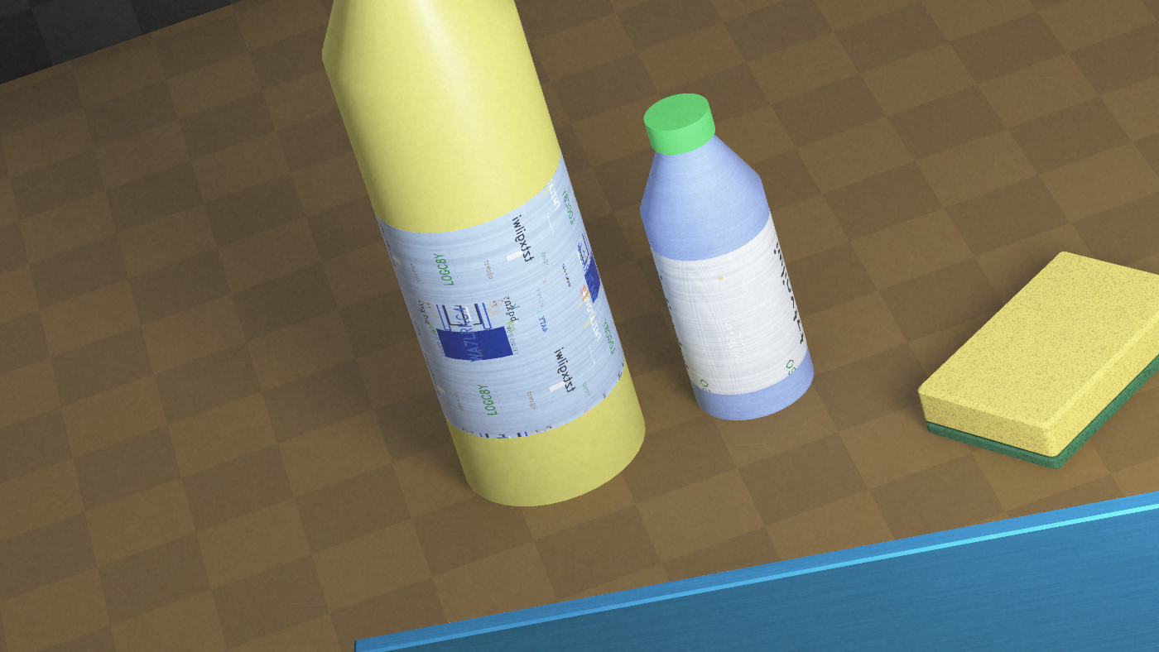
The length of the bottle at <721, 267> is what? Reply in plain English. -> around 0.16 m
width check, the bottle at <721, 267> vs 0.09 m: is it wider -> no
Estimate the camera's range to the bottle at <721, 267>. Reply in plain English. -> Depth: 1.84 m.
